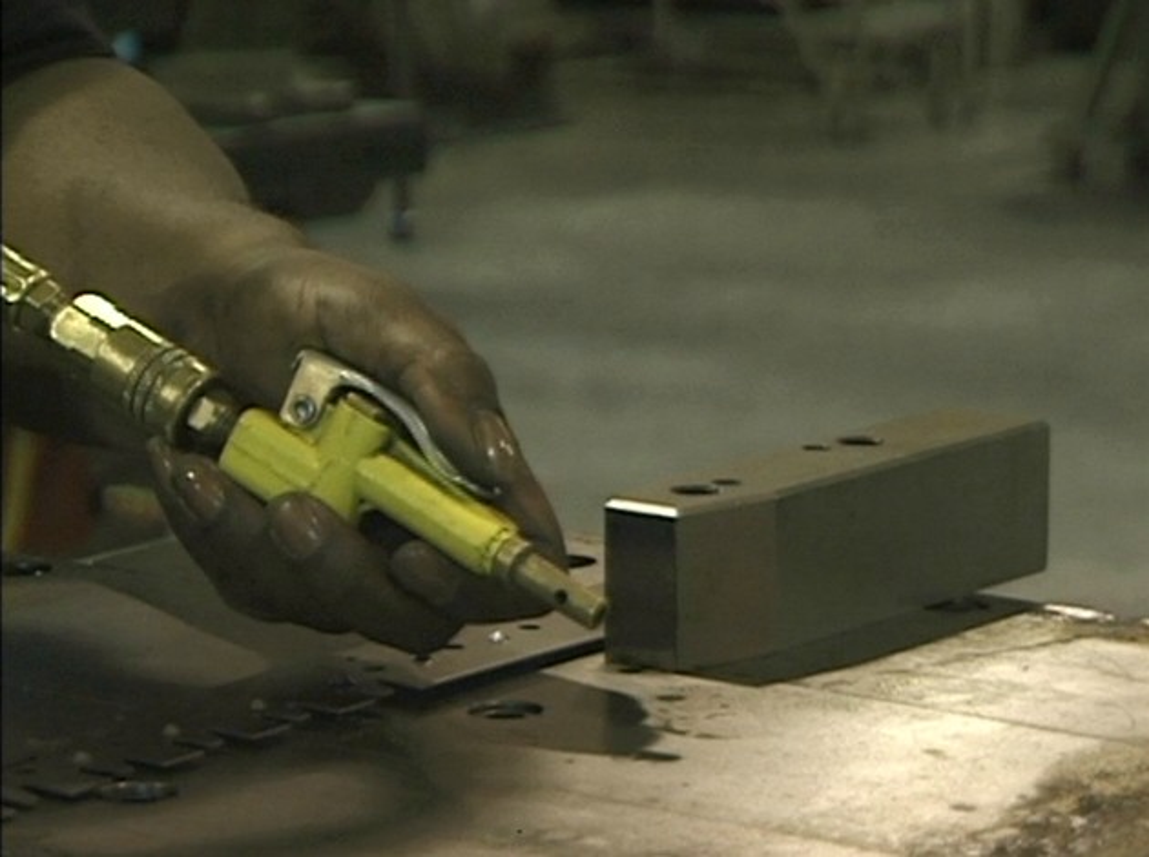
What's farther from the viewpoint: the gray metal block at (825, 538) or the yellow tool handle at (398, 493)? the gray metal block
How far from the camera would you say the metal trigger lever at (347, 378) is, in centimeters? 116.9 cm
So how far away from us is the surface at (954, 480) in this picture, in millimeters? 1369 mm
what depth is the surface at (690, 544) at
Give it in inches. 51.1 in
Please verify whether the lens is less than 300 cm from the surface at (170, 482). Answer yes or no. yes
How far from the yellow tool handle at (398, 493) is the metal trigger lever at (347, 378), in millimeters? 48 mm
